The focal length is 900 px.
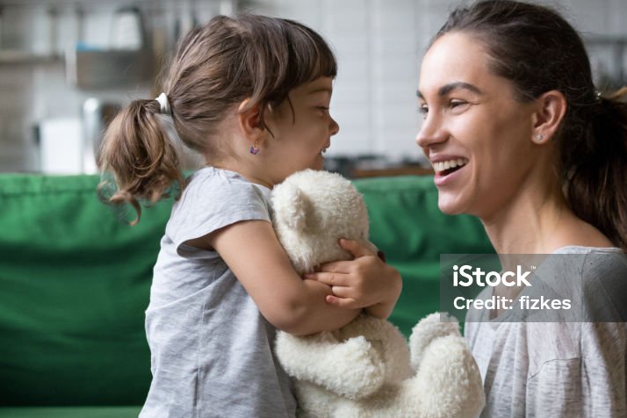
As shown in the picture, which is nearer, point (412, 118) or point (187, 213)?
point (187, 213)

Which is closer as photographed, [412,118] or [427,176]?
[427,176]

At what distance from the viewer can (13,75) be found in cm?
477

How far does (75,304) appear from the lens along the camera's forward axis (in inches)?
72.7

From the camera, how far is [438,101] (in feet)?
3.69

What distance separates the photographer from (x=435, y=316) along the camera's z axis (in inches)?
40.3

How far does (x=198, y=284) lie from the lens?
1.07 m

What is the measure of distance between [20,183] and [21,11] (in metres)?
3.15

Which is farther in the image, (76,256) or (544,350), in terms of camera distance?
(76,256)

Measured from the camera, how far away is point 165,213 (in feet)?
6.12

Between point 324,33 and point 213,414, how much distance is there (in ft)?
13.0

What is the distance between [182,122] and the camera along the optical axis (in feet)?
3.76

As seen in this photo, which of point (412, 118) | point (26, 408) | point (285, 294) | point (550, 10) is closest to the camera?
point (285, 294)

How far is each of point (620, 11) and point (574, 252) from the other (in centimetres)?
415

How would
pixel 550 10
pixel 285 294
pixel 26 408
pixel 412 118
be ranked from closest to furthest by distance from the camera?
pixel 285 294 → pixel 550 10 → pixel 26 408 → pixel 412 118

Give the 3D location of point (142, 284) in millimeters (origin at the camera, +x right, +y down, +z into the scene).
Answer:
(-346, 152, 1850)

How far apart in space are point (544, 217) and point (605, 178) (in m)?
0.12

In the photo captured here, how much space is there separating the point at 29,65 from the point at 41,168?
0.57 metres

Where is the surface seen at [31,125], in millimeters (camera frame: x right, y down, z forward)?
(-1471, -439, 4766)

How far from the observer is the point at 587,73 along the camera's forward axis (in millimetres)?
1155

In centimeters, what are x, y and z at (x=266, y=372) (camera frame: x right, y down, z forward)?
(-5, 18, 102)

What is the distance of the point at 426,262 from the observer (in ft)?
6.18

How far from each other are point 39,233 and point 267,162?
2.96ft
